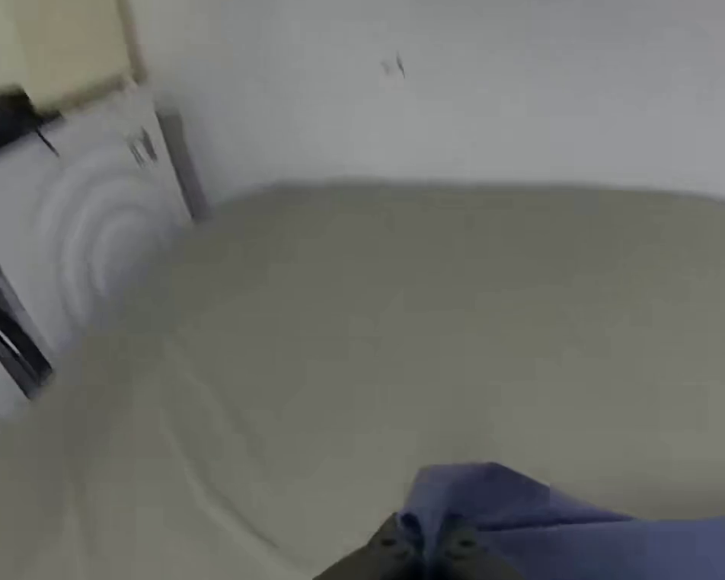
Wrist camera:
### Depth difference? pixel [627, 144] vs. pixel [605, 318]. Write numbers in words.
three hundred thirty-eight millimetres

